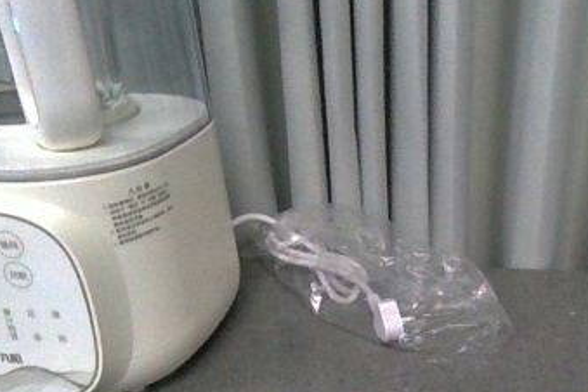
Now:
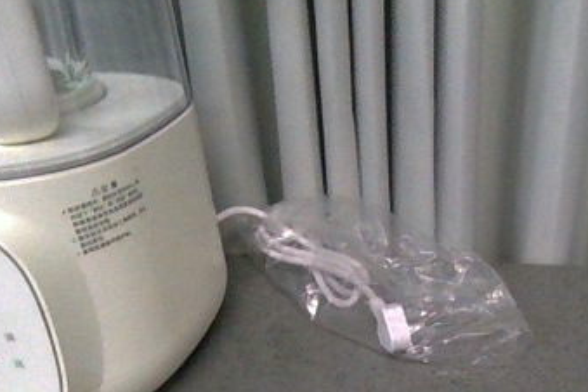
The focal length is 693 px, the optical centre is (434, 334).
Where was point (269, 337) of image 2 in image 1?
[277, 328]
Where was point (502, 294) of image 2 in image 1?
[486, 290]
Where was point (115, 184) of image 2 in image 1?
[148, 186]
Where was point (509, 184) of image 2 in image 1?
[497, 195]
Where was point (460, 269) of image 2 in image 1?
[449, 269]
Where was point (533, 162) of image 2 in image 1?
[518, 175]
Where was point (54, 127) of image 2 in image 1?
[98, 137]
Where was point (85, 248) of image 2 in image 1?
[122, 240]
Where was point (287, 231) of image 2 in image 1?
[294, 236]
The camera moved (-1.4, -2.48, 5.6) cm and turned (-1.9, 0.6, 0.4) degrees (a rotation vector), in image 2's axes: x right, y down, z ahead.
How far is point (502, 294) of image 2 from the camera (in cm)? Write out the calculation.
Same point in image 1: (486, 290)
Lens distortion: small
With the camera's turn undone = (486, 290) rotated by (1.9, -0.6, -0.4) degrees = (478, 267)
Shift in y = 267 - 294 = -27 px
Pixels from centre = 267 - 334 = -67 px
Depth = (focal length × move down - pixels from centre × move ahead) / shift = (693 × (-2.48) - (-67) × 5.6) / (-27) = (-1718.64 - (-375.2)) / (-27) = -1343.44 / (-27) = 49.8 cm
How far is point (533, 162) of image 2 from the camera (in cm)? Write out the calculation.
Same point in image 1: (518, 175)
Lens distortion: small
With the camera's turn undone = (518, 175) rotated by (1.9, -0.6, -0.4) degrees = (510, 150)
Shift in x = 510 - 533 = -23 px
Pixels from centre = 510 - 434 = 76 px
Depth = (focal length × move right - pixels from centre × move ahead) / shift = (693 × (-1.4) - 76 × 5.6) / (-23) = (-970.2 - 425.6) / (-23) = -1395.8 / (-23) = 60.7 cm
